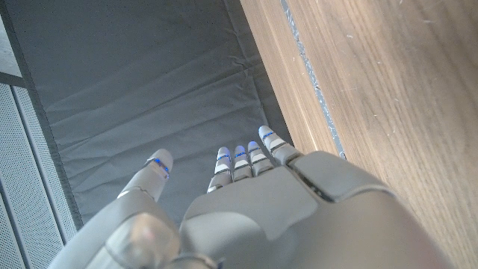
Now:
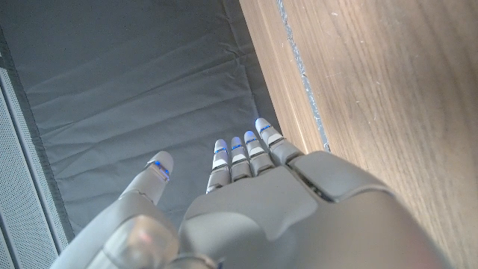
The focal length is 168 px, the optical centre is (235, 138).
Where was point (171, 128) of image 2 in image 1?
[183, 139]
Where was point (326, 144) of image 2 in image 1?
[342, 153]
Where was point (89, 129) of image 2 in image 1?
[104, 143]
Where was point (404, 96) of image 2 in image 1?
[424, 113]
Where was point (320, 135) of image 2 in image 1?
[335, 144]
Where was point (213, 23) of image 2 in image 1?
[222, 37]
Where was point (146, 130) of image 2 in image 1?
[159, 142]
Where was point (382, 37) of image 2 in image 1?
[400, 61]
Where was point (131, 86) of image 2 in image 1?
[144, 100]
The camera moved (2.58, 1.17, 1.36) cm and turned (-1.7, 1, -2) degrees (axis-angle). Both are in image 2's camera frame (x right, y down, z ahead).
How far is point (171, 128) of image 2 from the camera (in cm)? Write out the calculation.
Match in image 1: (183, 139)
Lens distortion: small
Corrected for the turn = (183, 139) rotated by (1.7, -1, 2) degrees = (180, 132)
Parallax in x = 180 - 171 = 9 px, too small to triangulate
Depth by eye ≈ 56.4 cm
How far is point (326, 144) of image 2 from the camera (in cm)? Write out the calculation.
Match in image 1: (342, 153)
Lens distortion: small
Corrected for the turn = (342, 153) rotated by (1.7, -1, 2) degrees = (337, 151)
Parallax in x = 337 - 326 = 11 px
Pixels from centre = 337 - 235 = 102 px
Depth = (focal length × move right - pixels from centre × move ahead) / parallax = (168 × 2.58 - 102 × 1.36) / 11 = (433.44 - 138.72) / 11 = 294.72 / 11 = 26.8 cm
